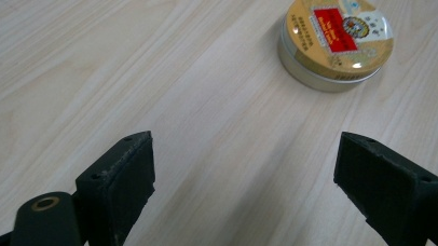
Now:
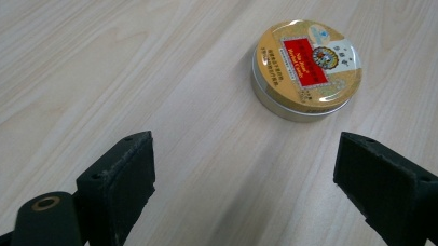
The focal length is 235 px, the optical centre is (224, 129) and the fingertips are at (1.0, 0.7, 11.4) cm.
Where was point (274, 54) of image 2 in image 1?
[304, 21]
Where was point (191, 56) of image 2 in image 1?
[219, 25]
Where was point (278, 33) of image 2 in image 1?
[309, 2]
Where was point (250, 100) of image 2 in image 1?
[277, 69]
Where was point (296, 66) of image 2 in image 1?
[326, 34]
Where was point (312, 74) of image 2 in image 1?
[342, 42]
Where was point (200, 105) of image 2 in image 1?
[226, 71]
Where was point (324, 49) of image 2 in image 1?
[354, 18]
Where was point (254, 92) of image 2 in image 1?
[280, 61]
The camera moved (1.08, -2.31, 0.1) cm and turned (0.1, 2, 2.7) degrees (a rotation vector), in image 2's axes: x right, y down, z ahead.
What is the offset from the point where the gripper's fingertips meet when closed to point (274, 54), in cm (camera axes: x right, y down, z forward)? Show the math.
Same point in image 1: (304, 21)
Lens distortion: small
With the camera's turn undone = (304, 21) rotated by (-0.1, -2, -2.7) degrees = (290, 19)
Shift in y = 19 - 54 = -35 px
Pixels from centre = 19 - 129 = -110 px
Depth = (focal length * move down - pixels from centre * move ahead) / shift = (235 * (-2.31) - (-110) * 0.1) / (-35) = (-542.85 - (-11)) / (-35) = -531.85 / (-35) = 15.2 cm
Right of the camera = (x - centre x) * depth / focal length = (274 - 224) * 15.2 / 235 = 3.2 cm
Down from the camera = (y - centre y) * depth / focal length = (54 - 129) * 15.2 / 235 = -4.9 cm
From the fingertips = (right, down, depth) - fingertips = (3.2, -4.9, 15.2) - (1.0, 0.7, 11.4) = (2.2, -5.6, 3.8) cm
Between the fingers? no
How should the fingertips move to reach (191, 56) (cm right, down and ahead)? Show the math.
Same point in image 1: (219, 25)
Lens distortion: small
With the camera's turn undone = (219, 25) rotated by (-0.1, -2, -2.7) degrees = (206, 26)
Shift in y = 26 - 56 = -30 px
Pixels from centre = 26 - 129 = -103 px
Depth = (focal length * move down - pixels from centre * move ahead) / shift = (235 * (-2.31) - (-103) * 0.1) / (-30) = (-542.85 - (-10.3)) / (-30) = -532.55 / (-30) = 17.8 cm
Right of the camera = (x - centre x) * depth / focal length = (191 - 224) * 17.8 / 235 = -2.5 cm
Down from the camera = (y - centre y) * depth / focal length = (56 - 129) * 17.8 / 235 = -5.5 cm
From the fingertips = (right, down, depth) - fingertips = (-2.5, -5.5, 17.8) - (1.0, 0.7, 11.4) = (-3.5, -6.2, 6.4) cm
Between the fingers? no
